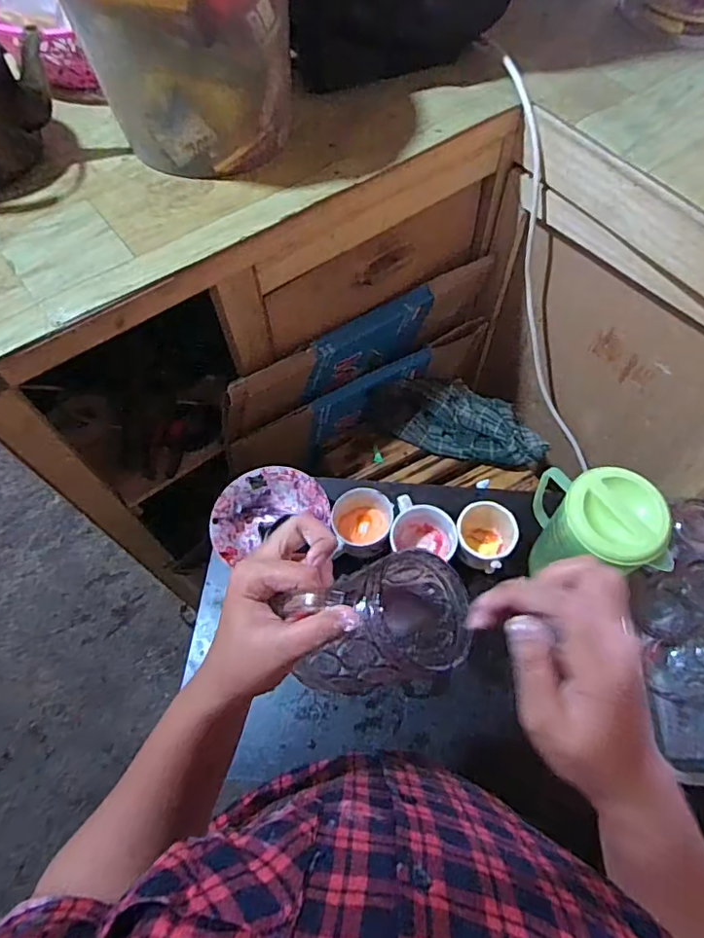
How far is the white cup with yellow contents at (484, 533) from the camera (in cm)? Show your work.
Endpoints: (488, 500), (488, 574)
True size ≈ 9.7 cm
Size in the image = 574 - 500 = 74 px
Focal length ≈ 540 px
Depth = focal length · true size / size in the image = 540 · 9.7 / 74 = 70.8 cm
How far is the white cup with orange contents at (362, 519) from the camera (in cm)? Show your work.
Endpoints: (362, 487), (362, 559)
True size ≈ 9.7 cm
Size in the image = 559 - 487 = 72 px
Depth = focal length · true size / size in the image = 540 · 9.7 / 72 = 72.8 cm
